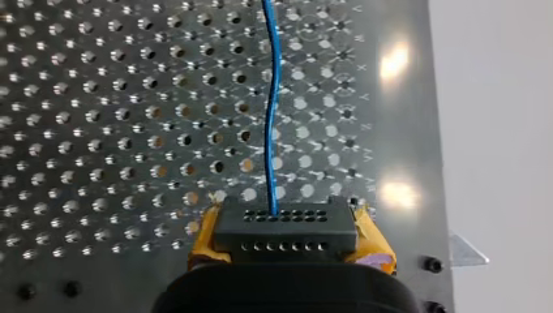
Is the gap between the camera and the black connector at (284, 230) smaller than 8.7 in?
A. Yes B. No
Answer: A. Yes
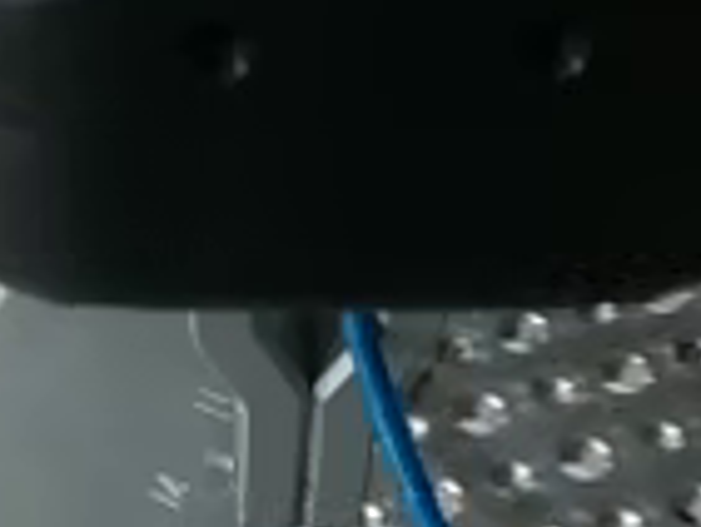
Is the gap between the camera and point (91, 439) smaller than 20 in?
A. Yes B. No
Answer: A. Yes
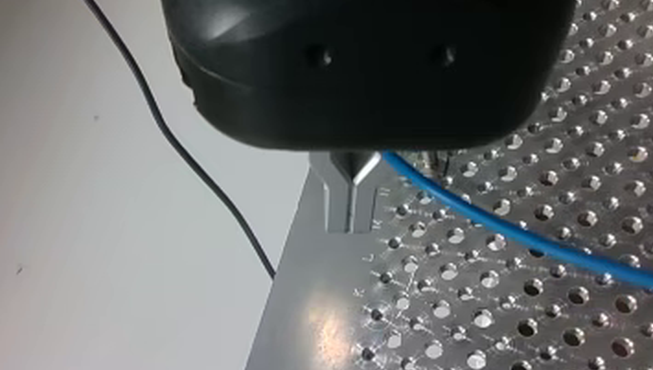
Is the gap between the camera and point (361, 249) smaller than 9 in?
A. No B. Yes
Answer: A. No
